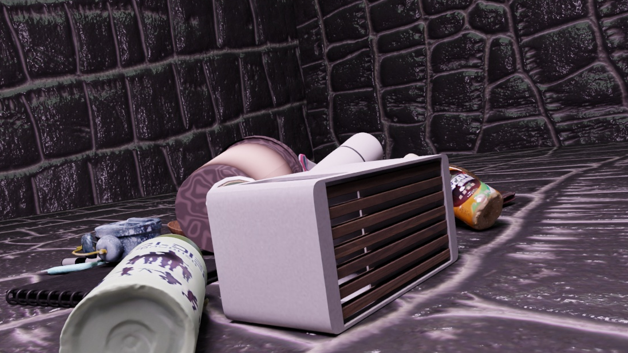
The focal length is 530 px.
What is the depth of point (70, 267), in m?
0.77
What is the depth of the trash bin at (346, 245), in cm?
49.8
